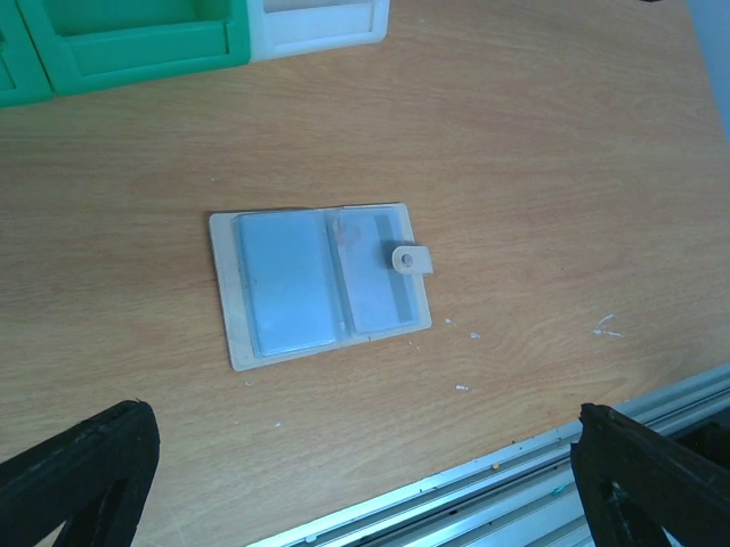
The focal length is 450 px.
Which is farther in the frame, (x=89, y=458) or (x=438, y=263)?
(x=438, y=263)

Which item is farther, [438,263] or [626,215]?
[626,215]

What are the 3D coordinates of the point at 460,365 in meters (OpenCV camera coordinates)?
(0.081, 0.078, 0.366)

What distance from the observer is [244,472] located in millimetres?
279

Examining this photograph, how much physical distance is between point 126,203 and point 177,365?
10.6 cm

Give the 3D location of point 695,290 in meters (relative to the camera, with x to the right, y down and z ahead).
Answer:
(0.407, 0.024, 0.540)

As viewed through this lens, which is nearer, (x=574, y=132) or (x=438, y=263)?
(x=438, y=263)

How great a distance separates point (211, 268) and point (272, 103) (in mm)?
135

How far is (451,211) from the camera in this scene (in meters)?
0.392

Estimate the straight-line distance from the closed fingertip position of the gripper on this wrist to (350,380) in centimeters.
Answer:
23.1

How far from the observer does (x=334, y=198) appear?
344 millimetres

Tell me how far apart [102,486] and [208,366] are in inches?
8.37

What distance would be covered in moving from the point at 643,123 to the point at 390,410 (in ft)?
1.632

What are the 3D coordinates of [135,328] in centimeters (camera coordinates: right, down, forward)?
(-13.6, 3.5, 26.7)

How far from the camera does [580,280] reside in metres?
0.449

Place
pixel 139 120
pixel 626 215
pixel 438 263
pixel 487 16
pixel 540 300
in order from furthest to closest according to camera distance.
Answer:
pixel 626 215
pixel 487 16
pixel 540 300
pixel 438 263
pixel 139 120

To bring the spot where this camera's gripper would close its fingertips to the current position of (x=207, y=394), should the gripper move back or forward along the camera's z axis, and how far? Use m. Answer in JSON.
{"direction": "forward", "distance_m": 0.182}

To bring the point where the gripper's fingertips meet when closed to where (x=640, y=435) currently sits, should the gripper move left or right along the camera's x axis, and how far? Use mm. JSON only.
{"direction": "right", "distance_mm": 47}

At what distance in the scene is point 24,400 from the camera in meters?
0.237

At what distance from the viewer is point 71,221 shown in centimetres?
26.2

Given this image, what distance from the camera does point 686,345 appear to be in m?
0.510

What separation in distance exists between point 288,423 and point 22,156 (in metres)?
0.228

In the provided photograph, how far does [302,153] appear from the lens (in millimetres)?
339

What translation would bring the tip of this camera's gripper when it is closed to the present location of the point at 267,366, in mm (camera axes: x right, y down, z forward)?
(-63, 30, 202)

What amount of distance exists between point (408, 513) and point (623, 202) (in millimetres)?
411

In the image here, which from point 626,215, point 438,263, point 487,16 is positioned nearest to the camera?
point 438,263

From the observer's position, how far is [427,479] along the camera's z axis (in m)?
0.334
